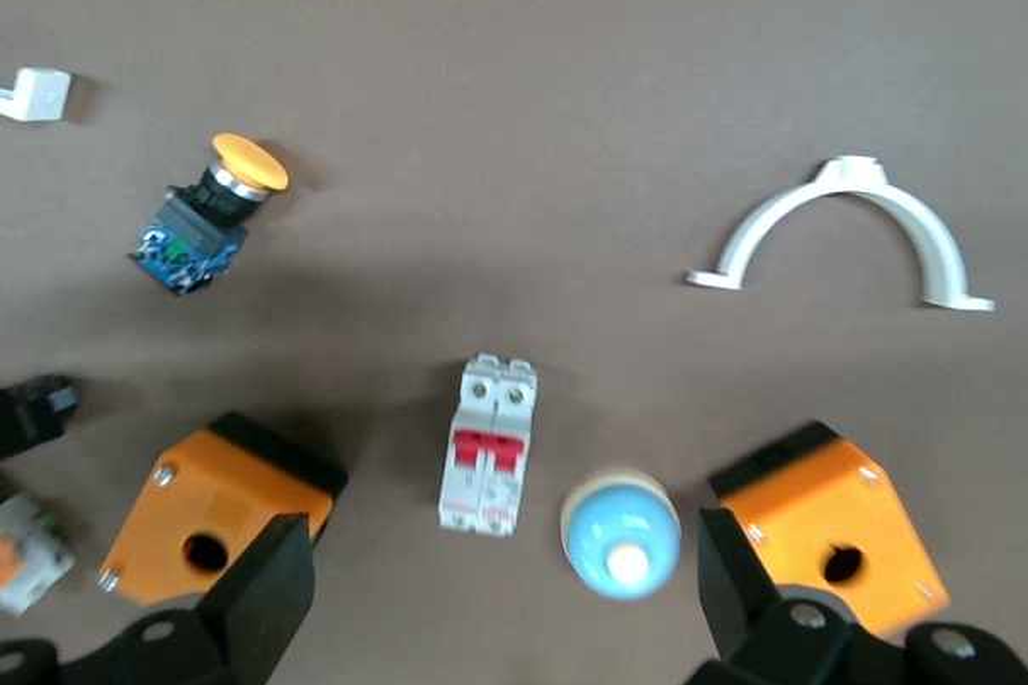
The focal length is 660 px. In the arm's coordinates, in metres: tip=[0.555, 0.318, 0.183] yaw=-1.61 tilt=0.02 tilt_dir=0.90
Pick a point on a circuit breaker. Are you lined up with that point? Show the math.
Circuit breaker: at (491, 446)
Spot straight below the gripper: (529, 363)
Offset right in the picture ≈ -0.015 m
Offset up in the picture ≈ -0.024 m
Picture right, in the arm's axes = (cos(yaw), sin(yaw)) = (cos(-1.61), sin(-1.61)) = (-0.039, -0.999)
Picture up, in the arm's axes = (-sin(yaw), cos(yaw)) = (0.999, -0.039)
Move = offset right × picture right + offset up × picture up = -0.015 × (-0.039, -0.999) + (-0.024) × (0.999, -0.039) = (-0.023, 0.016) m
Target = tip + move = (0.555, 0.318) + (-0.023, 0.016) = (0.532, 0.334) m
Distance to move = √((-0.023)² + 0.016²) = 0.028 m
Lined up (within 0.02 m)? 0.028 ≥ 0.02, so no
